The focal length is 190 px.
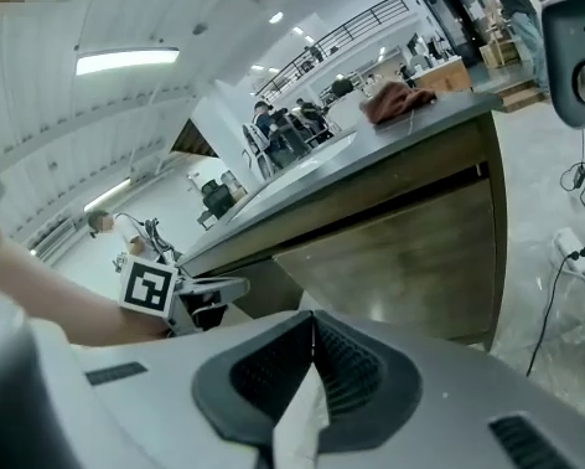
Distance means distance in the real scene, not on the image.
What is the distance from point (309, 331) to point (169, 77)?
3.587 meters

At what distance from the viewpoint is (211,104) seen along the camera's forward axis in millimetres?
2815

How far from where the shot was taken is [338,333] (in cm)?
8.0

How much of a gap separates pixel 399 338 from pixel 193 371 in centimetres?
7.9

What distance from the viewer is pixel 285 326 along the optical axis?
8.8 cm

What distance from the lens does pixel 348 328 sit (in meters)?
0.081

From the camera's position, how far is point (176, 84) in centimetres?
226.8

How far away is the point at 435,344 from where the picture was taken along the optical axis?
0.058 metres

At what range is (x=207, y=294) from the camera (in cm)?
25.9

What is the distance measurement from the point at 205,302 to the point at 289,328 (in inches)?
8.65

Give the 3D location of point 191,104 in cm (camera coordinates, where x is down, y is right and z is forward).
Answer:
(-237.5, -196.6, 289.0)

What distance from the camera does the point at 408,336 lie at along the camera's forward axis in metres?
0.068

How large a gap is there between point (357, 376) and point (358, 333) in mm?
20

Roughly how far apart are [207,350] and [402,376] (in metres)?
0.069

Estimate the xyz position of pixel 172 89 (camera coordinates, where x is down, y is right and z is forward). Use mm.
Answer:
(-2200, -1950, 2241)

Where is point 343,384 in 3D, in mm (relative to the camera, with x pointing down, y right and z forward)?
(74, 23, 76)

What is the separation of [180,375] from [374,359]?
0.222 feet

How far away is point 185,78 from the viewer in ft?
7.415
